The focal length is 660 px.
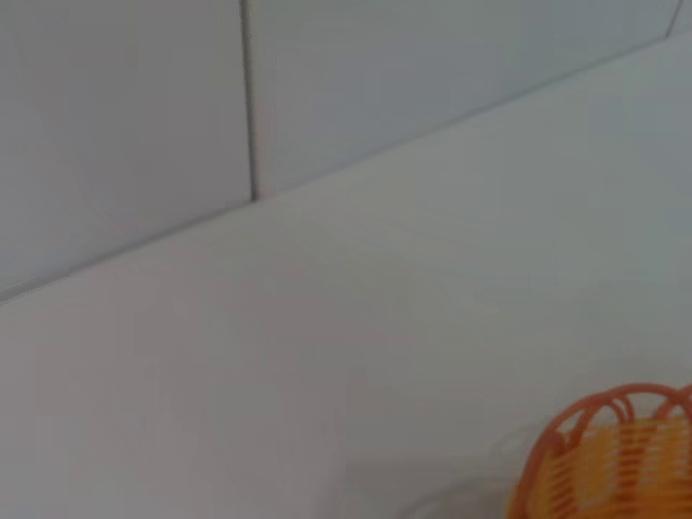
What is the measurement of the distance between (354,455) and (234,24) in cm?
19.6

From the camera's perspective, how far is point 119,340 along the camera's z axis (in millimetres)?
310

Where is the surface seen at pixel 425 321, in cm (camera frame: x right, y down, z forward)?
(4.3, 2.9, 32.3)

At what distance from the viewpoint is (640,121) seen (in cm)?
45.8

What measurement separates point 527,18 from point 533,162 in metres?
0.089

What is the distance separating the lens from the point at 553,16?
0.429m

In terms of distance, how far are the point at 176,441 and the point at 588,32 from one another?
38.6cm

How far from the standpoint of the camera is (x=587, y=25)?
1.499ft

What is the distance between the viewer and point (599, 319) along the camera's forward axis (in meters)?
0.327

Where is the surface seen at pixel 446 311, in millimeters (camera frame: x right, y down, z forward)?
(53, 25, 328)

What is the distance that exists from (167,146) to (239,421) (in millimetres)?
134

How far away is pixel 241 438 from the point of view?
27.4cm

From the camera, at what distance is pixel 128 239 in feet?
1.105

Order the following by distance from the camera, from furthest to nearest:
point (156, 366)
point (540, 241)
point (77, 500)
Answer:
1. point (540, 241)
2. point (156, 366)
3. point (77, 500)

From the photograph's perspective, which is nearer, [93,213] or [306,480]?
[306,480]

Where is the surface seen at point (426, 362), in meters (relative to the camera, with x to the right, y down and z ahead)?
(0.041, 0.046, 0.305)

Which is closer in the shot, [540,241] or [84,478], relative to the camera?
[84,478]

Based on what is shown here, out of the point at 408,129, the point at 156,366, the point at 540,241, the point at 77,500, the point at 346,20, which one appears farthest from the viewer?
the point at 408,129

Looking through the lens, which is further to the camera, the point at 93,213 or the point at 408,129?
the point at 408,129

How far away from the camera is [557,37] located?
445 millimetres

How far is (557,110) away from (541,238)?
140 millimetres

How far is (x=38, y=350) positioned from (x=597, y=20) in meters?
0.409

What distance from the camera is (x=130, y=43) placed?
0.905 feet
